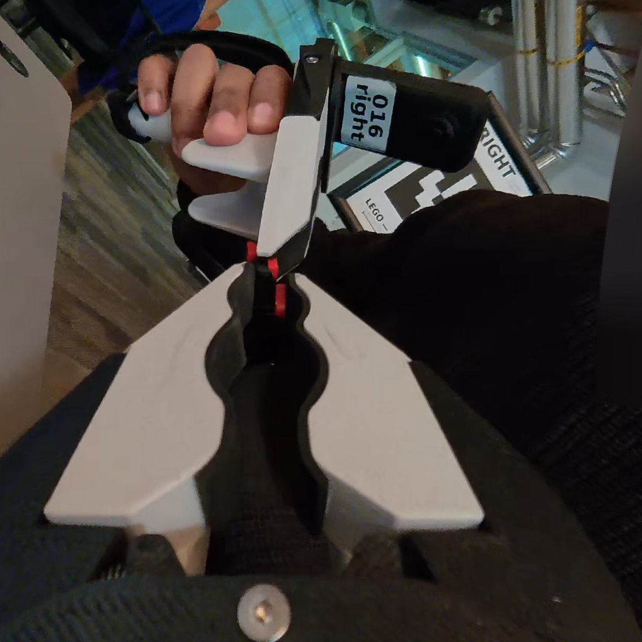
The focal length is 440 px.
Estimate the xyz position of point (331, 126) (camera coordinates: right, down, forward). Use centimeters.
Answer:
(0.4, -10.4, 23.3)

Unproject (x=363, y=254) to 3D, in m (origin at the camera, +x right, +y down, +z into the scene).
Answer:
(0.035, -0.061, 0.402)

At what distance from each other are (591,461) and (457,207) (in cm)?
23.3

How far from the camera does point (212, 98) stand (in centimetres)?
19.7

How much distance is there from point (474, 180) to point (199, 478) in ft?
2.596

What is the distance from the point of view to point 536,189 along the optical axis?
29.98 inches

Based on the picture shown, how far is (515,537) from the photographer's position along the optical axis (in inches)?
2.60

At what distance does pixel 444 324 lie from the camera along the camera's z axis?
11.78 inches

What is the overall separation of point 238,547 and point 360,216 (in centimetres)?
64.7

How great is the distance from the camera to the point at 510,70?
2.941 meters

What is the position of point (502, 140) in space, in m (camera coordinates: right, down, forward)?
(0.291, -0.298, 0.755)

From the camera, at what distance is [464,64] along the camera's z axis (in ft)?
10.263

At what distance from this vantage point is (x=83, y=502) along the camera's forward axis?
0.062 m

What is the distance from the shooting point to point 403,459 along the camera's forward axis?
0.246 feet

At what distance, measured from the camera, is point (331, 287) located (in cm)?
40.3
